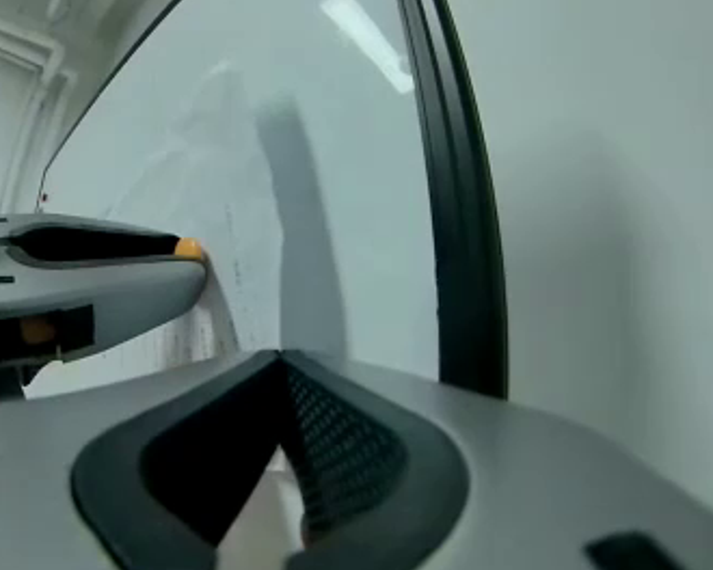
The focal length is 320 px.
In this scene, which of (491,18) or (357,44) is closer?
(491,18)

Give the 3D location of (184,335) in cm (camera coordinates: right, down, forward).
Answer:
(-10.4, 3.6, 18.8)

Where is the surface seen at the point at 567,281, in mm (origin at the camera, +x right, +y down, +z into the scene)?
(66, 2, 101)

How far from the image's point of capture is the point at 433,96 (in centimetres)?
11.5

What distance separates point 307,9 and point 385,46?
7.0cm

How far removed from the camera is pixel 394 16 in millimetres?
120

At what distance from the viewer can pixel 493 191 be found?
0.357 feet

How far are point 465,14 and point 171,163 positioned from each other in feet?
0.719

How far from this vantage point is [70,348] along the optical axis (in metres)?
0.107

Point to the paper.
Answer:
[251,558]

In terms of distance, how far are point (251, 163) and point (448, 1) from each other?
0.128m

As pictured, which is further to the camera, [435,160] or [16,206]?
[16,206]

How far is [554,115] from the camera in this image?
0.323ft

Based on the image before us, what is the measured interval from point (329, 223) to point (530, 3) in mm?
124

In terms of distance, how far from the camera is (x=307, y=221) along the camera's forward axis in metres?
0.144

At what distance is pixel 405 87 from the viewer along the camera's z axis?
0.394ft

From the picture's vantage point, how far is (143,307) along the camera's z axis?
127 mm
